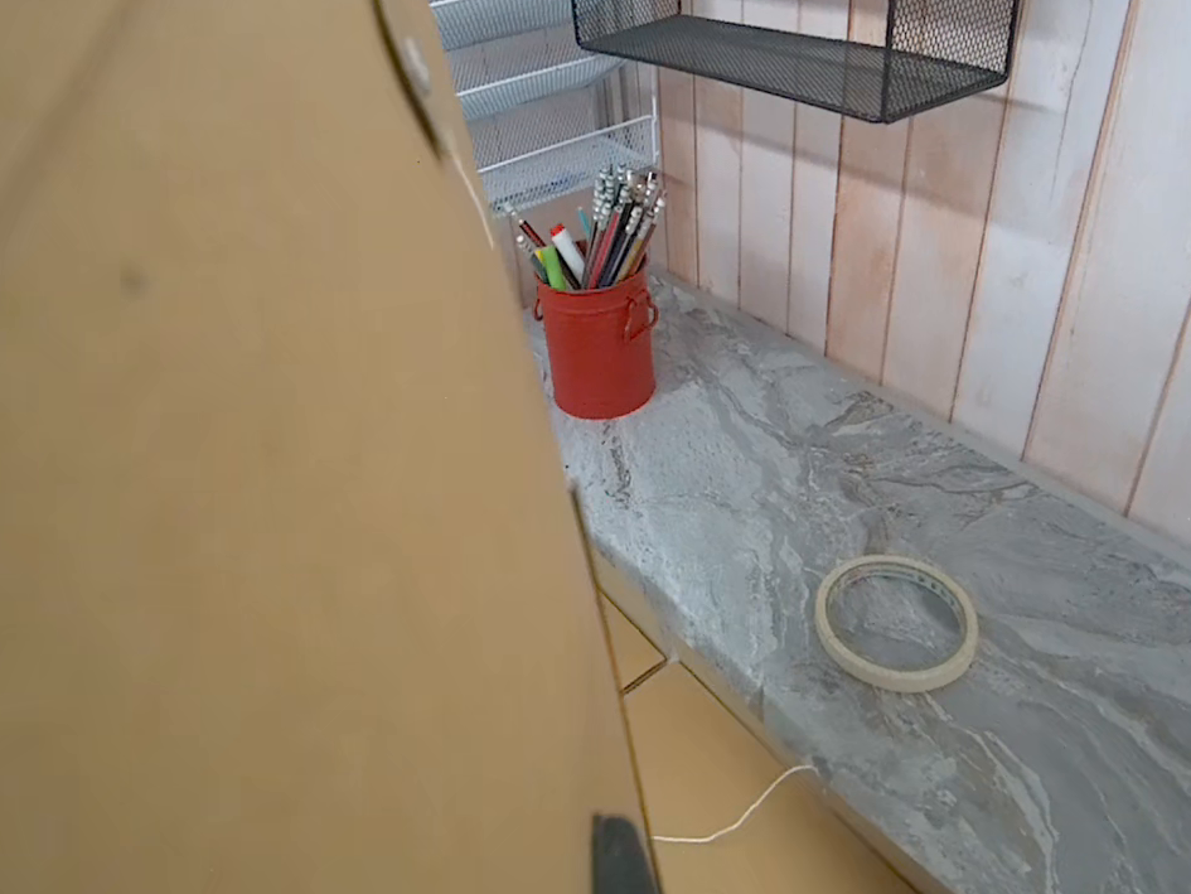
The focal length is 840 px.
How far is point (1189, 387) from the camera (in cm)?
54.0
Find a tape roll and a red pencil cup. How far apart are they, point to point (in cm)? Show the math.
Tape roll: at (858, 568), depth ≈ 54.4 cm
Red pencil cup: at (598, 325), depth ≈ 67.8 cm
Offset in the image plane ≈ 22.9 cm
Depth offset = 67.8 - 54.4 = 13.4 cm
Distance = √(offset in the image plane² + depth offset²) = √(22.9² + 13.4²) = 26.5 cm
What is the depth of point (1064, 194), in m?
0.563
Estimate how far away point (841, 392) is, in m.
0.709
